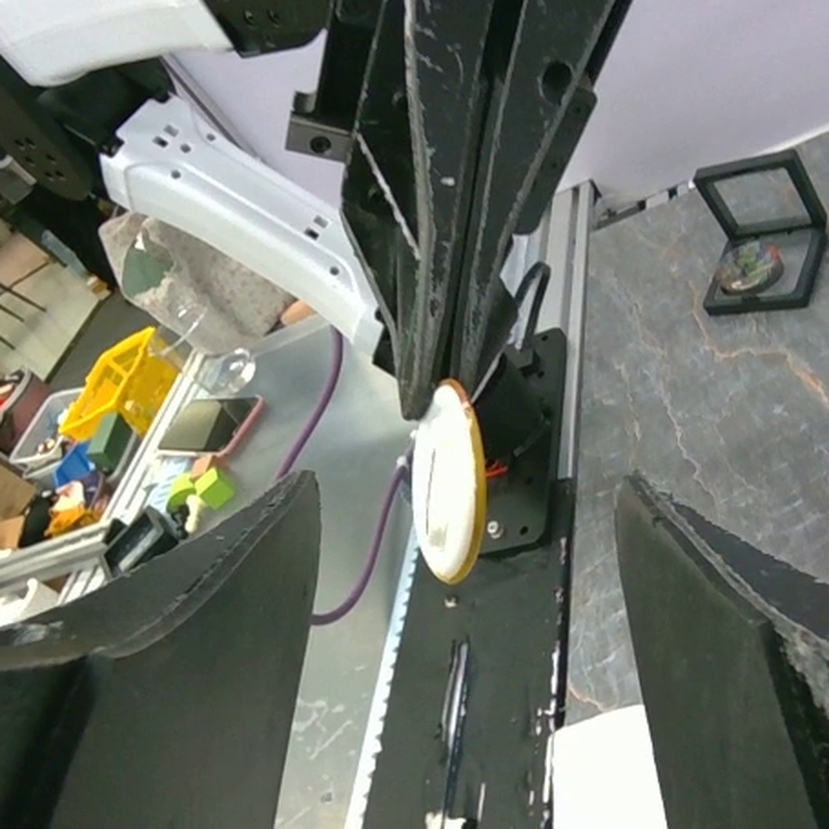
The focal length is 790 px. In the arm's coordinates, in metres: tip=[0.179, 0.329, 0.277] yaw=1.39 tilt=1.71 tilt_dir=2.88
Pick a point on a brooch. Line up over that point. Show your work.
Brooch: pixel (450, 483)
Going straight down, the gripper lands at: (487, 506)
Gap right in the image ≈ -0.009 m
Gap up in the image ≈ 0.010 m
Image right, in the arm's axes = (cos(yaw), sin(yaw)) = (cos(1.39), sin(1.39)) = (0.180, 0.984)
Image up, in the arm's axes = (-sin(yaw), cos(yaw)) = (-0.984, 0.180)
Move = gap right × image right + gap up × image up = -0.009 × (0.180, 0.984) + 0.010 × (-0.984, 0.180) = (-0.011, -0.007) m
Target = tip + move = (0.179, 0.329) + (-0.011, -0.007) = (0.168, 0.322) m
Distance to move = √((-0.011)² + (-0.007)²) = 0.013 m
Lined up before moving (within 0.02 m)? 0.013 < 0.02, so yes
